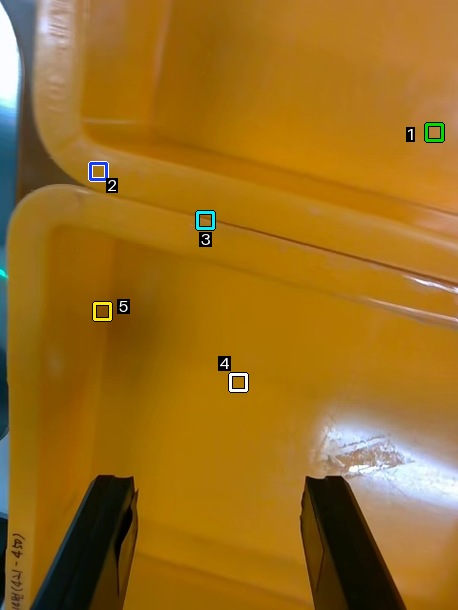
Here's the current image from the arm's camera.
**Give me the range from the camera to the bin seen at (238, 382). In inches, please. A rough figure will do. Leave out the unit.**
9

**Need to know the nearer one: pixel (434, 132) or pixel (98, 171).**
pixel (98, 171)

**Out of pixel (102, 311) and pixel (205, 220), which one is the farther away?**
pixel (102, 311)

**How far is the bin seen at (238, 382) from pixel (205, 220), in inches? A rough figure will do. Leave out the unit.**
5

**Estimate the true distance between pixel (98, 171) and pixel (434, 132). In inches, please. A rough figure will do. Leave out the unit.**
6

